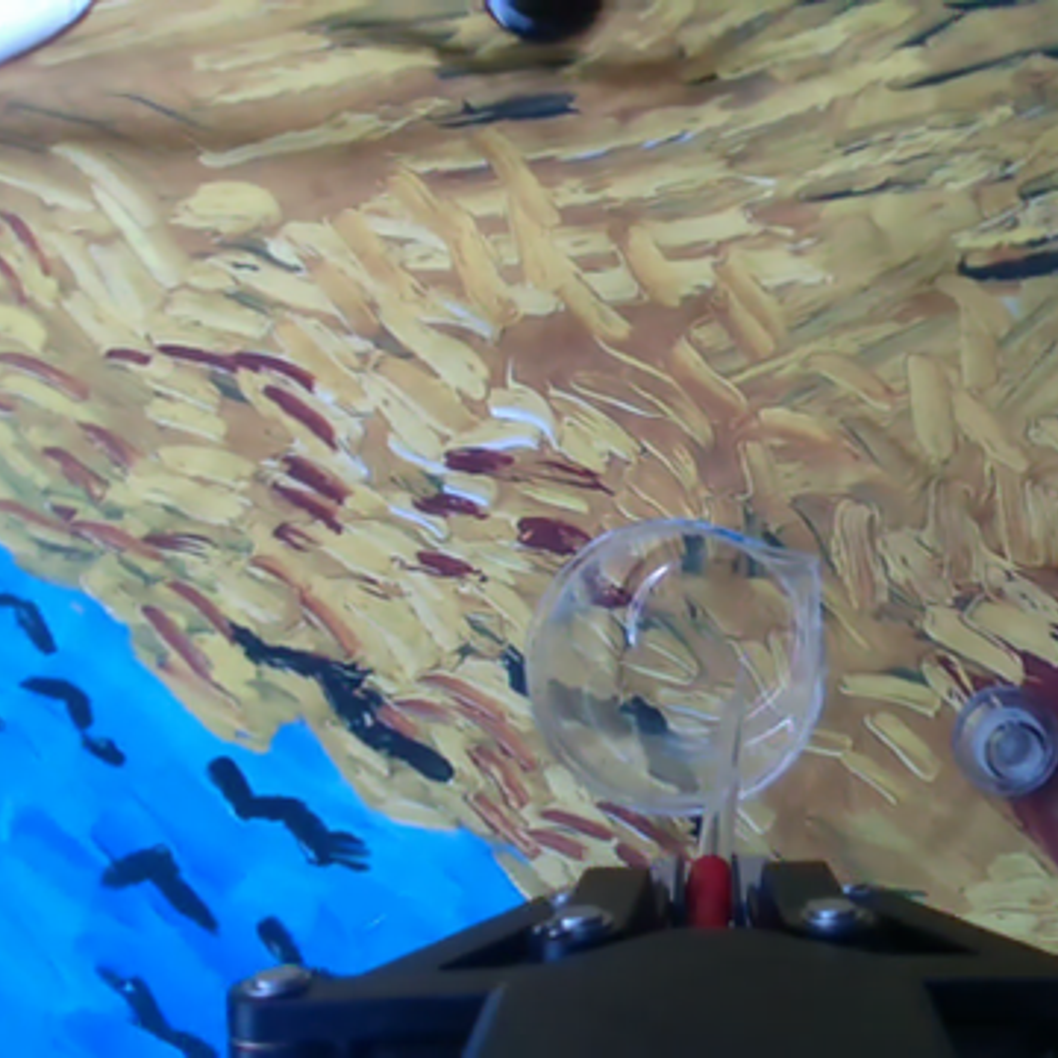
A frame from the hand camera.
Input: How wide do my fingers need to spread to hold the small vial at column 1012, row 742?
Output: 1.5 in
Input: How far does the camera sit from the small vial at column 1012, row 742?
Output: 18.6 in
